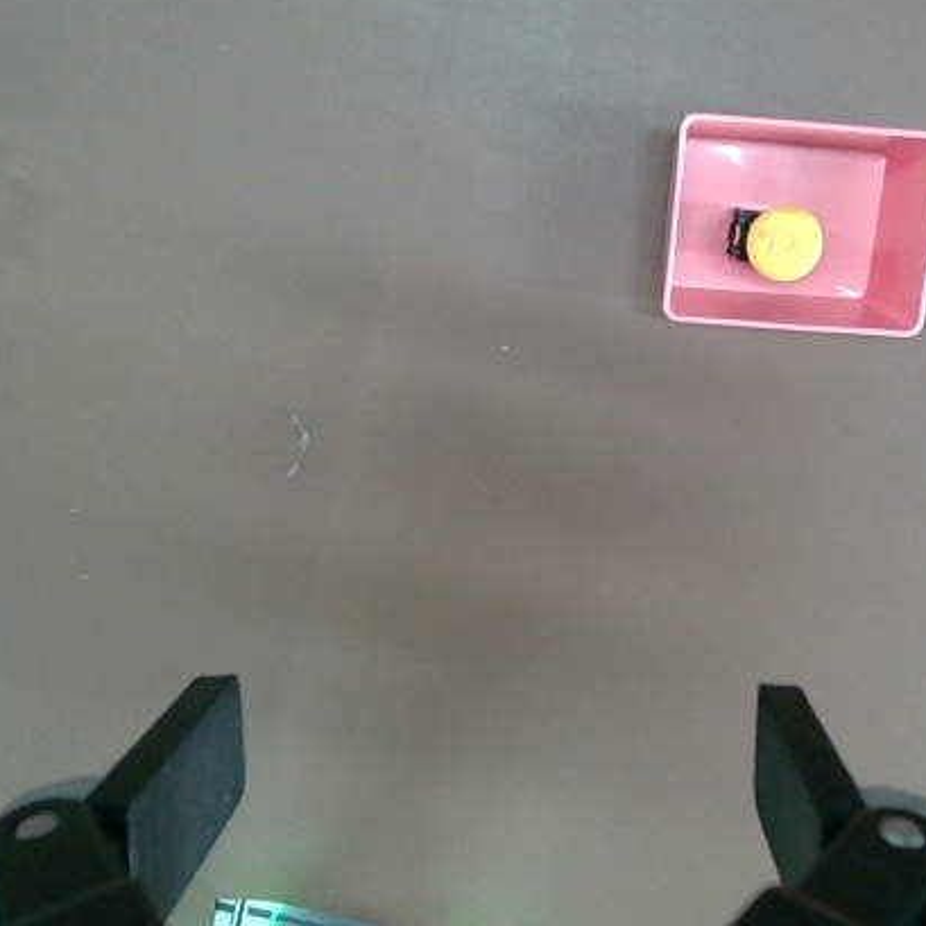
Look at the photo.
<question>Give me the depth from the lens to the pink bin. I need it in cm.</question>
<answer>approximately 52.7 cm</answer>
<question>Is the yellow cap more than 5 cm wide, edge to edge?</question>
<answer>no</answer>
